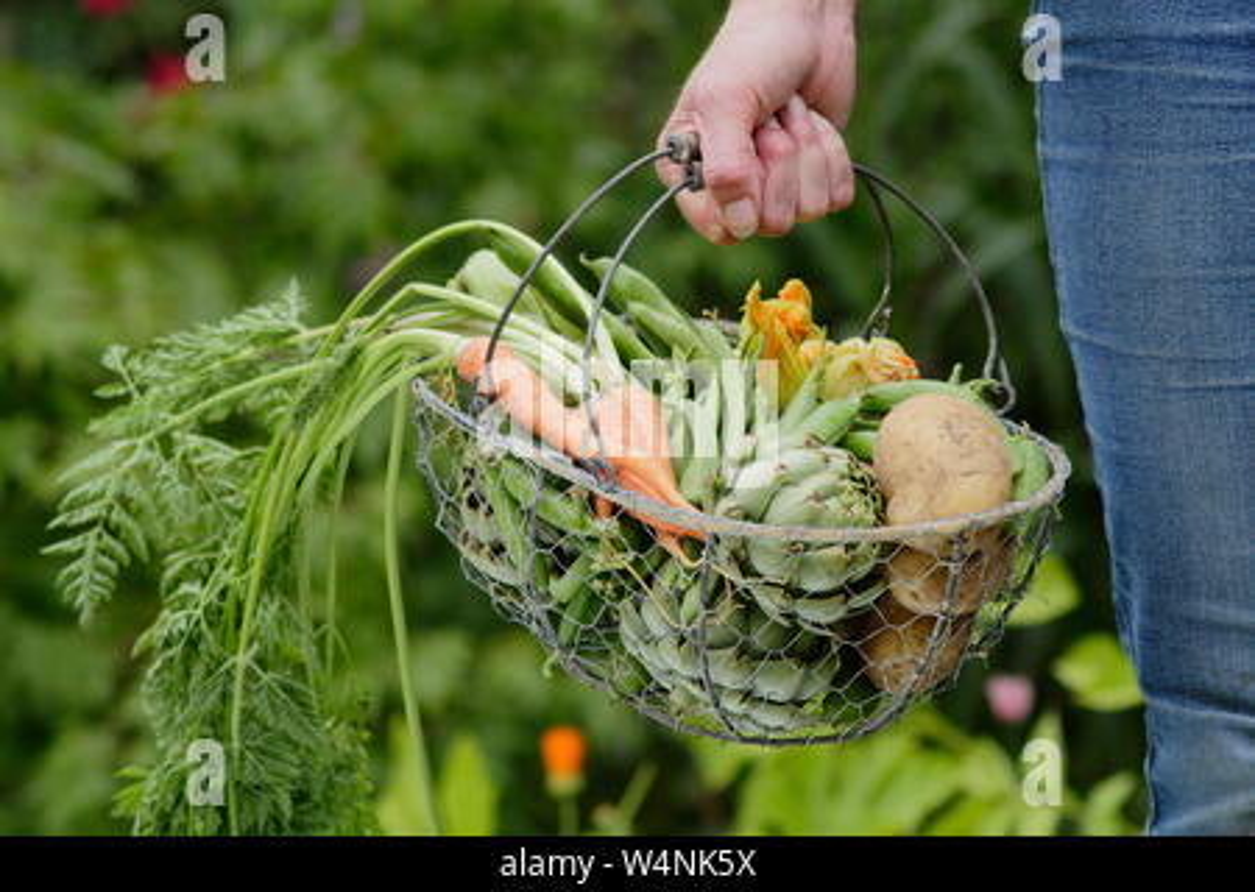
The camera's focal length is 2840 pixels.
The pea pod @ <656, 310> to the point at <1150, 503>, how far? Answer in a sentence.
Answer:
Going straight from the pea pod @ <656, 310> to the point at <1150, 503> covers 1.0 feet.
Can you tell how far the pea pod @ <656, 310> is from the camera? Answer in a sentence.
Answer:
The pea pod @ <656, 310> sits 5.3 feet from the camera.
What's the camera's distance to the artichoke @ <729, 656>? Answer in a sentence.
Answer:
From where the picture was taken, the artichoke @ <729, 656> is about 4.8 feet away.
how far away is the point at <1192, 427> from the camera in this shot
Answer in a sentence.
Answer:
The distance from the camera to the point at <1192, 427> is 5.2 feet.
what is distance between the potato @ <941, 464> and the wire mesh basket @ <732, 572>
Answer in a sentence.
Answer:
The Euclidean distance from the potato @ <941, 464> to the wire mesh basket @ <732, 572> measures 0.4 feet.
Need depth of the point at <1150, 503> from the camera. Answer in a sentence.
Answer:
The z-distance from the camera to the point at <1150, 503> is 5.3 feet.
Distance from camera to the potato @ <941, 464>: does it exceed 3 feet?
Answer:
Yes
